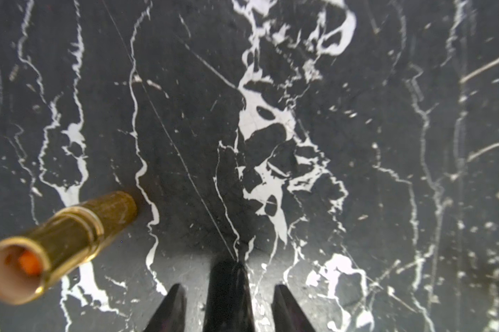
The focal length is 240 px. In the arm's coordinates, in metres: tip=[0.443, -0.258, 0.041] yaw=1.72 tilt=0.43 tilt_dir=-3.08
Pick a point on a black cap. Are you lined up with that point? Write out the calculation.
Black cap: pixel (228, 320)
Where the gripper would land: (232, 298)
Offset right in the image: about -0.001 m
Offset up in the image: about 0.001 m
Image right, in the arm's axes = (cos(yaw), sin(yaw)) = (cos(1.72), sin(1.72)) = (-0.149, 0.989)
Image up, in the arm's axes = (-sin(yaw), cos(yaw)) = (-0.989, -0.149)
Move = offset right * image right + offset up * image up = -0.001 * (-0.149, 0.989) + 0.001 * (-0.989, -0.149) = (-0.001, -0.001) m
Target = tip + move = (0.443, -0.258) + (-0.001, -0.001) = (0.442, -0.259) m
Distance to move = sqrt((-0.001)^2 + (-0.001)^2) = 0.001 m
Lined up (within 0.02 m)? 0.001 < 0.02, so yes
